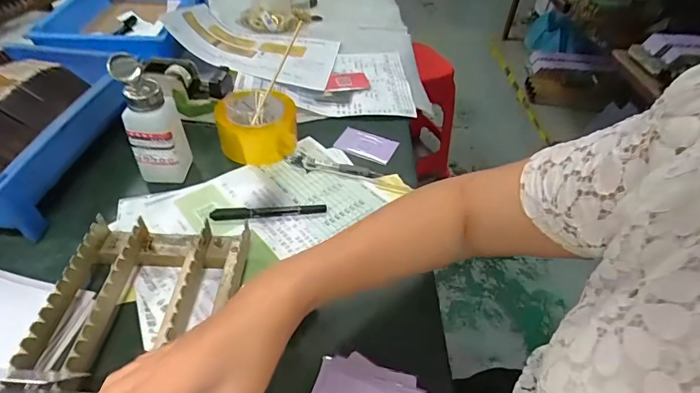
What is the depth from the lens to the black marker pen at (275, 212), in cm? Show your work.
Opposite edges: (208, 215), (326, 210)
Actual size across the view ≈ 14.4 cm
Size in the image = √((326 − 208)² + (215 − 210)²) = 118 px
Focal length ≈ 410 px
Depth = focal length × actual size ÷ size in the image = 410 × 14.4 ÷ 118 = 50.0 cm
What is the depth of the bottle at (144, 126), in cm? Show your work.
Opposite edges: (129, 54), (171, 183)
Actual size across the view ≈ 16.4 cm
Size in the image = √((171 − 129)² + (183 − 54)²) = 136 px
Depth = focal length × actual size ÷ size in the image = 410 × 16.4 ÷ 136 = 49.4 cm
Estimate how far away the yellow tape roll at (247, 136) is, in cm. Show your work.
Opposite edges: (215, 121), (296, 121)
Actual size across the view ≈ 11.4 cm
Size in the image = 296 − 215 = 81 px
Depth = focal length × actual size ÷ size in the image = 410 × 11.4 ÷ 81 = 57.7 cm
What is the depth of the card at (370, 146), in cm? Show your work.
Opposite edges: (339, 137), (393, 155)
Actual size across the view ≈ 8.4 cm
Size in the image = √((393 − 339)² + (155 − 137)²) = 57 px
Depth = focal length × actual size ÷ size in the image = 410 × 8.4 ÷ 57 = 60.4 cm
